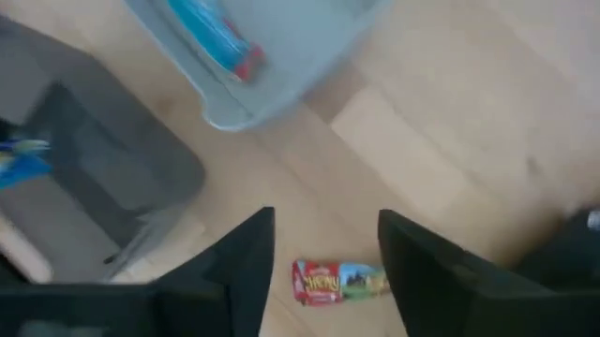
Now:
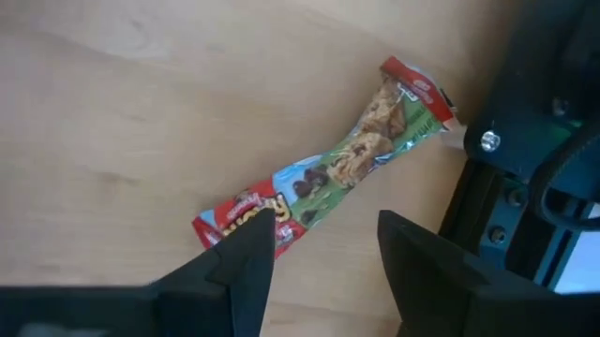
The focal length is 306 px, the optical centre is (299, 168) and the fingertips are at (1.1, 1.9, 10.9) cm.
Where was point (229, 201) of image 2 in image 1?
[314, 264]
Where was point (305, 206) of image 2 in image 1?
[350, 289]
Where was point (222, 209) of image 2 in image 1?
[309, 266]
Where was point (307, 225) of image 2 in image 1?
[346, 298]
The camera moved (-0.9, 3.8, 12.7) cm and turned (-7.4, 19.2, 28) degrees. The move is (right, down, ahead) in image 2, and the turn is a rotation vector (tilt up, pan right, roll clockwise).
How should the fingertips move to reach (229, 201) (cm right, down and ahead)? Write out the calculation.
Match in image 1: (314, 264)
Lens distortion: small
Without the rotation = (314, 264) rotated by (7.4, -19.2, -28) degrees = (249, 231)
Shift in y = 231 - 201 = 30 px
Pixels from centre = 231 - 168 = 63 px
Depth = (focal length × move down - pixels from centre × move ahead) / shift = (306 × 3.8 - 63 × 12.7) / 30 = (1162.8 - 800.1) / 30 = 362.7 / 30 = 12.1 cm
Right of the camera = (x - centre x) × depth / focal length = (229 - 299) × 12.1 / 306 = -2.8 cm
Down from the camera = (y - centre y) × depth / focal length = (201 - 168) × 12.1 / 306 = 1.3 cm
Offset = (right, down, depth) - fingertips = (-2.8, 1.3, 12.1) - (1.1, 1.9, 10.9) = (-3.9, -0.6, 1.2) cm
Between the fingers? maybe
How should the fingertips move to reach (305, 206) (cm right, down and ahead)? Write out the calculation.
Match in image 1: (350, 289)
Lens distortion: small
Without the rotation = (350, 289) rotated by (7.4, -19.2, -28) degrees = (289, 233)
Shift in y = 233 - 206 = 27 px
Pixels from centre = 233 - 168 = 65 px
Depth = (focal length × move down - pixels from centre × move ahead) / shift = (306 × 3.8 - 65 × 12.7) / 27 = (1162.8 - 825.5) / 27 = 337.3 / 27 = 12.5 cm
Right of the camera = (x - centre x) × depth / focal length = (305 - 299) × 12.5 / 306 = 0.2 cm
Down from the camera = (y - centre y) × depth / focal length = (206 - 168) × 12.5 / 306 = 1.6 cm
Offset = (right, down, depth) - fingertips = (0.2, 1.6, 12.5) - (1.1, 1.9, 10.9) = (-0.9, -0.3, 1.6) cm
Between the fingers? no
